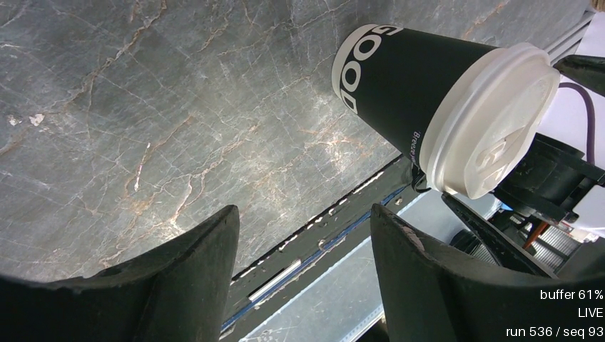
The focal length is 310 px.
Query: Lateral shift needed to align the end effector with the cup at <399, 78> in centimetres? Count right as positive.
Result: 5.4
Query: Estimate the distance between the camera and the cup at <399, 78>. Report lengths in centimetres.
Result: 17.3
